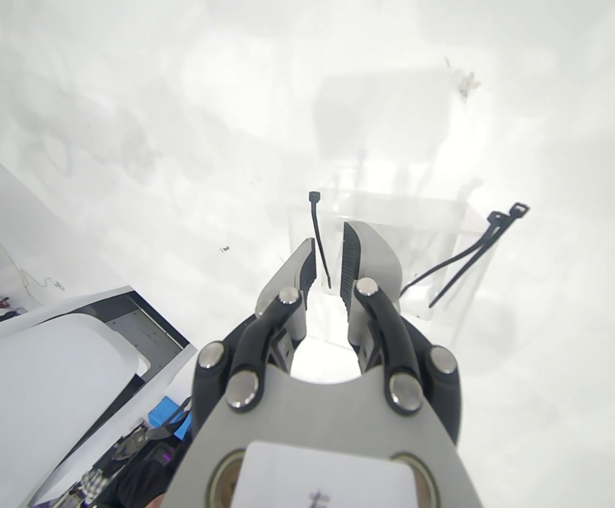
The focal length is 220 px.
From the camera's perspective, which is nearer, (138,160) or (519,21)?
(519,21)

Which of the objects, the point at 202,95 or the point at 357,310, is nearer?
the point at 357,310

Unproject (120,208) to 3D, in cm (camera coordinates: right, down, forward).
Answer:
(-22.5, -3.2, 23.5)

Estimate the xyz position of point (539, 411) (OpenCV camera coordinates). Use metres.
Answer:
(0.159, 0.129, 0.159)

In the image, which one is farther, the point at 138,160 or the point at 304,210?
the point at 138,160

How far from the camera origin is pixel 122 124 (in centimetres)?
18.1

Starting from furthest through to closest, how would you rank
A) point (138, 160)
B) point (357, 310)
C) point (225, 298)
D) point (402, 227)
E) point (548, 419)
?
1. point (225, 298)
2. point (138, 160)
3. point (548, 419)
4. point (402, 227)
5. point (357, 310)

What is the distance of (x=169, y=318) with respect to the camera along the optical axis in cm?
30.7

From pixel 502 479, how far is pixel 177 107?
43.0cm

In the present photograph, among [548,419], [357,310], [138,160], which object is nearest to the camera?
[357,310]

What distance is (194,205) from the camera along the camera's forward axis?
194 millimetres

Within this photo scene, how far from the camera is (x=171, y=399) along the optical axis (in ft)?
9.658

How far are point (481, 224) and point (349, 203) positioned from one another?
0.254 ft

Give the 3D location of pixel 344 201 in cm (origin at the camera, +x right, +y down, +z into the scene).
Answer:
(1.2, -2.4, 14.3)

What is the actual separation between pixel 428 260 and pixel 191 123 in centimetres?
19.4

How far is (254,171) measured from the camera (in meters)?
0.157

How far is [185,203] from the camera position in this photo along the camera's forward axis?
19.7 centimetres

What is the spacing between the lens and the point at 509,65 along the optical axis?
0.303ft

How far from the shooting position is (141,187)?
209 mm

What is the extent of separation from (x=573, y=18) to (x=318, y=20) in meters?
0.106

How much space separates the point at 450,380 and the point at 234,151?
174 mm

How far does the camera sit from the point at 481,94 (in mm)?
99

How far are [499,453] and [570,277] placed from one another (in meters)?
0.188
